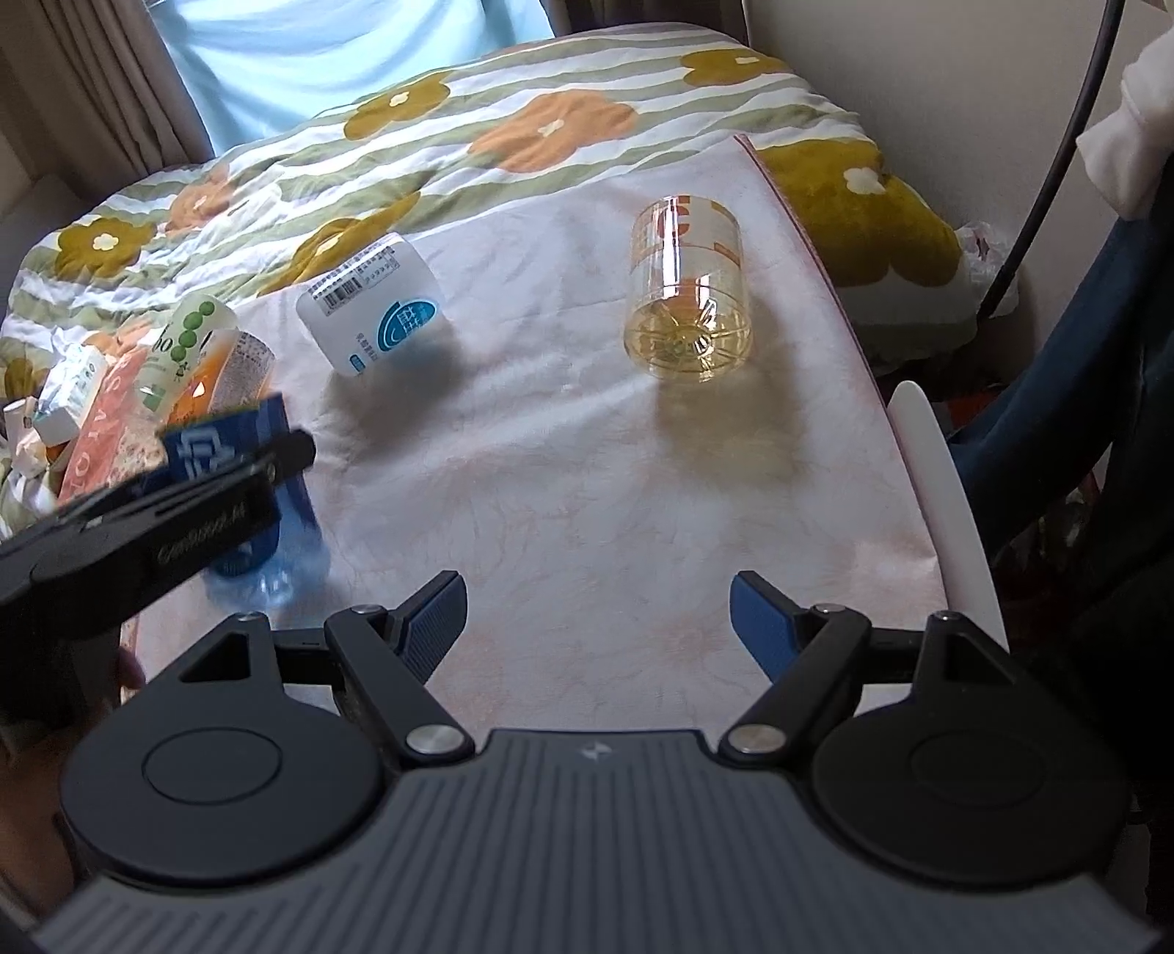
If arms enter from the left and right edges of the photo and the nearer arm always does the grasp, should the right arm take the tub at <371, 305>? No
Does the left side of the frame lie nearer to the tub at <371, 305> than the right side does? Yes
